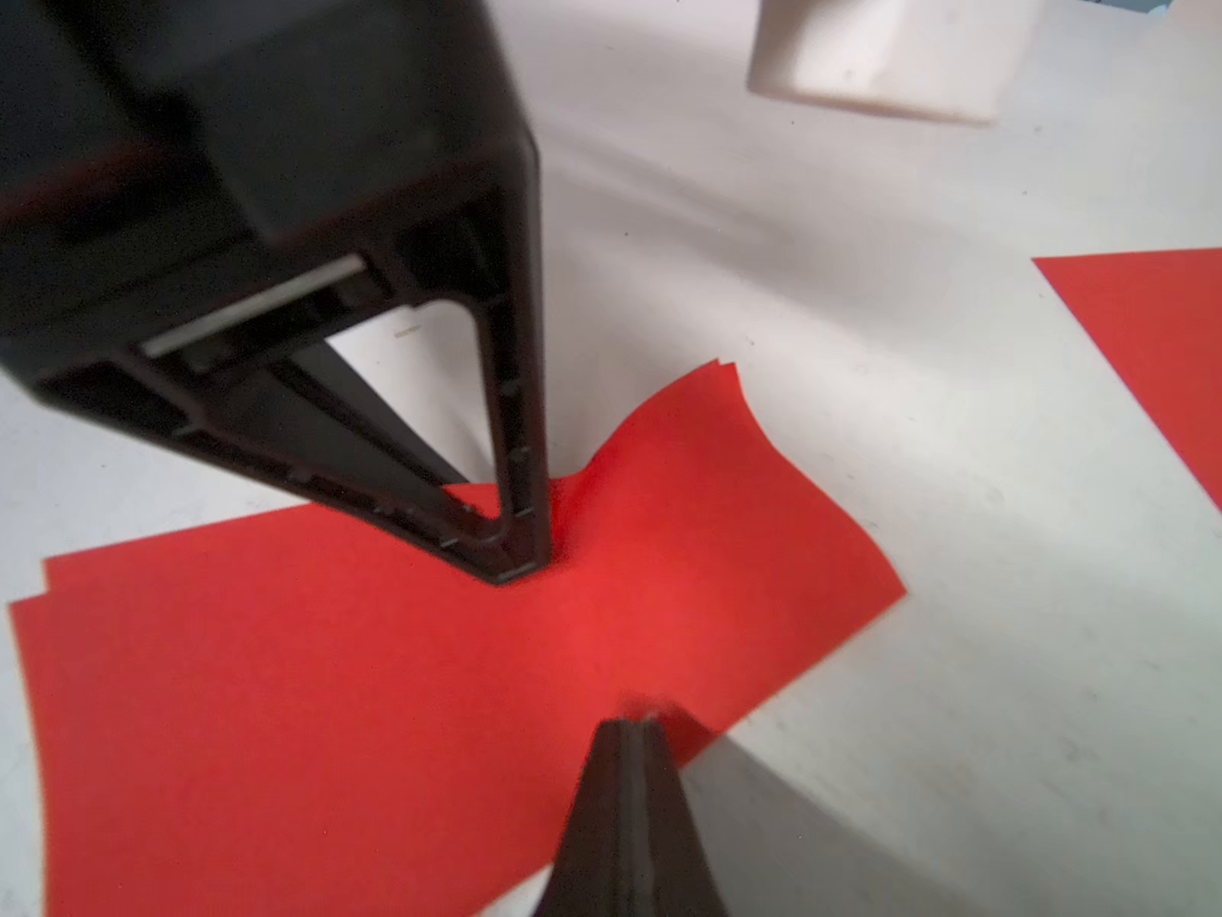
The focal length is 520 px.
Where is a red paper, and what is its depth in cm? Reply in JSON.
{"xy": [315, 717], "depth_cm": 10.2}
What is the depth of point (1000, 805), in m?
0.095
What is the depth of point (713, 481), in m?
0.128
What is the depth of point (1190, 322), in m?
0.162
